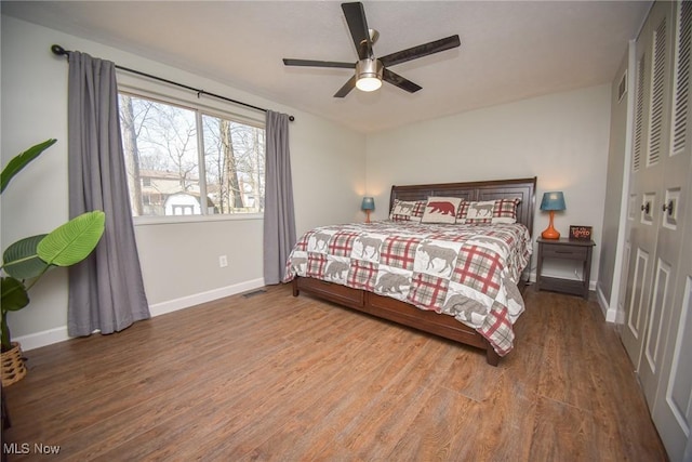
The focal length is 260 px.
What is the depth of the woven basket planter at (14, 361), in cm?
153.9
